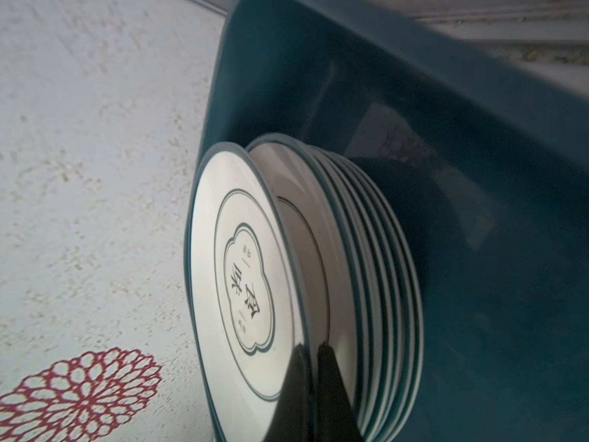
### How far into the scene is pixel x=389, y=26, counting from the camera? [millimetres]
62 millimetres.

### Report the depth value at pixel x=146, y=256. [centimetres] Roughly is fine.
About 31 centimetres.

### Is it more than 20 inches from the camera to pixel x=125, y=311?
No

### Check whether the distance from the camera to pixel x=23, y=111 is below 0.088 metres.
No

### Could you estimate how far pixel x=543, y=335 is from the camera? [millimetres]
Roughly 86 millimetres.

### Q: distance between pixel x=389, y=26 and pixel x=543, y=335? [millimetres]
Around 112 millimetres.

